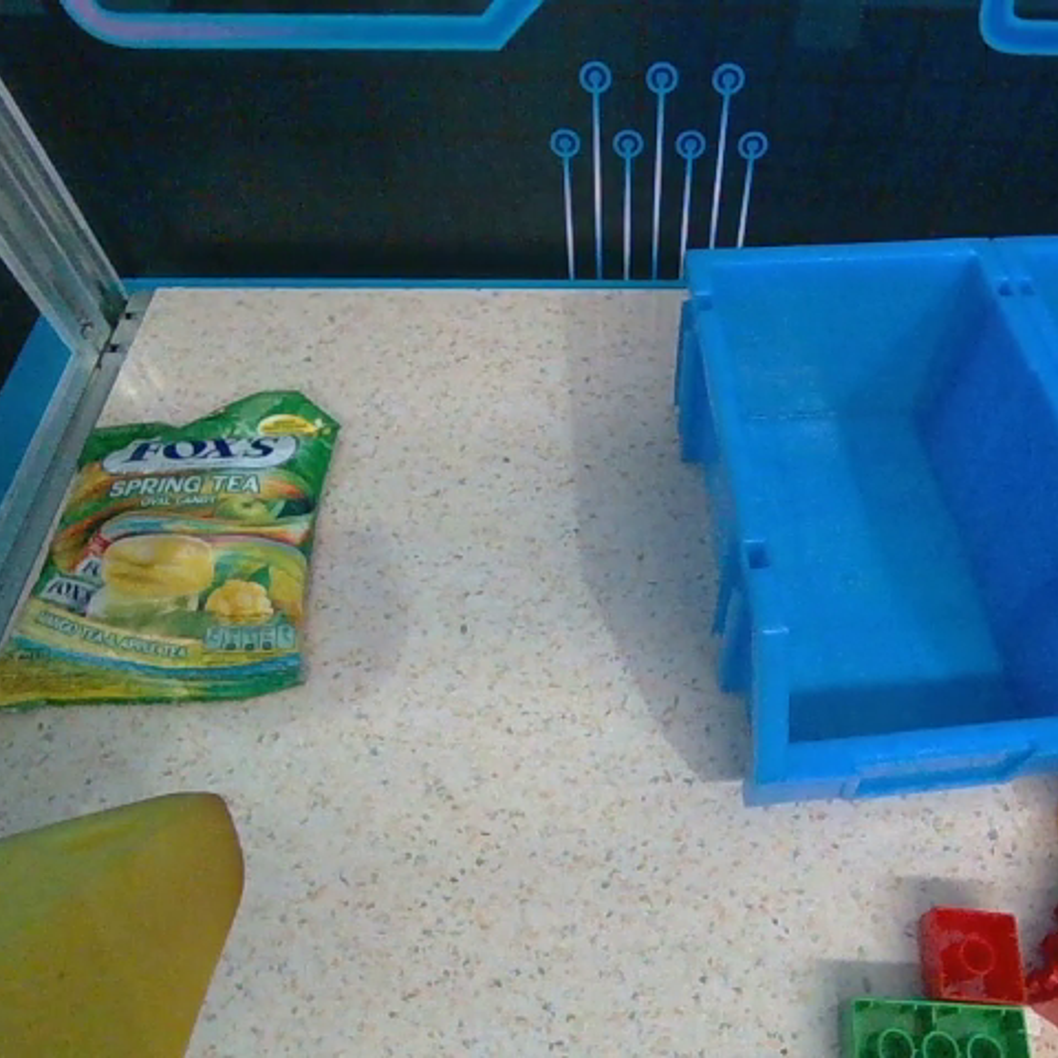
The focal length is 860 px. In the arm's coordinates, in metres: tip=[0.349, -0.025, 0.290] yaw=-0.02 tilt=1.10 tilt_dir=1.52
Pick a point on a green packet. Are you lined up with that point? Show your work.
Green packet: at (166, 596)
Where the gripper would land if lowered straight down: (618, 1053)
Error right in the picture ≈ -0.215 m
Error up in the picture ≈ 0.174 m
Picture right, in the arm's axes = (cos(yaw), sin(yaw)) = (cos(-0.02), sin(-0.02)) = (1.000, -0.020)
Picture up, in the arm's axes = (-sin(yaw), cos(yaw)) = (0.020, 1.000)
Move = error right * picture right + error up * picture up = -0.215 * (1.000, -0.020) + 0.174 * (0.020, 1.000) = (-0.212, 0.178) m
New position = tip + move = (0.349, -0.025) + (-0.212, 0.178) = (0.137, 0.153) m
Distance to move = sqrt((-0.212)^2 + 0.178^2) = 0.277 m
Lined up (within 0.02 m)? 0.277 >= 0.02, so no
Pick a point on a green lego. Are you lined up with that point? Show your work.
Green lego: at (876, 1026)
Where the gripper would land if lowered straight down: (618, 1053)
Error right in the picture ≈ 0.095 m
Error up in the picture ≈ 0.009 m
Picture right, in the arm's axes = (cos(yaw), sin(yaw)) = (cos(-0.02), sin(-0.02)) = (1.000, -0.020)
Picture up, in the arm's axes = (-sin(yaw), cos(yaw)) = (0.020, 1.000)
Move = error right * picture right + error up * picture up = 0.095 * (1.000, -0.020) + 0.009 * (0.020, 1.000) = (0.095, 0.007) m
New position = tip + move = (0.349, -0.025) + (0.095, 0.007) = (0.444, -0.018) m
Distance to move = sqrt(0.095^2 + 0.007^2) = 0.095 m
Lined up (within 0.02 m)? 0.095 >= 0.02, so no
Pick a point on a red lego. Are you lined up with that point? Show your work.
Red lego: at (968, 946)
Where the gripper would land if lowered straight down: (618, 1053)
Error right in the picture ≈ 0.132 m
Error up in the picture ≈ 0.036 m
Picture right, in the arm's axes = (cos(yaw), sin(yaw)) = (cos(-0.02), sin(-0.02)) = (1.000, -0.020)
Picture up, in the arm's axes = (-sin(yaw), cos(yaw)) = (0.020, 1.000)
Move = error right * picture right + error up * picture up = 0.132 * (1.000, -0.020) + 0.036 * (0.020, 1.000) = (0.133, 0.033) m
New position = tip + move = (0.349, -0.025) + (0.133, 0.033) = (0.482, 0.008) m
Distance to move = sqrt(0.133^2 + 0.033^2) = 0.137 m
Lined up (within 0.02 m)? 0.137 >= 0.02, so no
